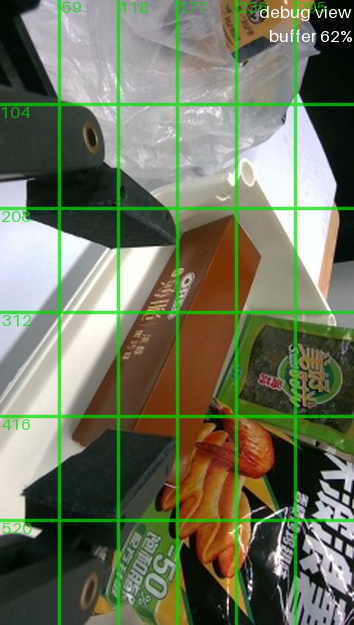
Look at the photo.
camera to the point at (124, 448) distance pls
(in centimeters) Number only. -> 9.3
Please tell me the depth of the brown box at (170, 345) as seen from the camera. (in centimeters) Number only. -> 18.7
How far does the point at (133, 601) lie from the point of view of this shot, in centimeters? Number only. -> 15.6
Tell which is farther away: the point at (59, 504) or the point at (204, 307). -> point at (204, 307)
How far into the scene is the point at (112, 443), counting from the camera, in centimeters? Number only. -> 9.6
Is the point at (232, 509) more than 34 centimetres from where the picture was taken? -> No.
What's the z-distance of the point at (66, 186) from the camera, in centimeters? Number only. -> 7.0
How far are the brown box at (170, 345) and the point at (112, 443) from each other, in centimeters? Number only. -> 9.4
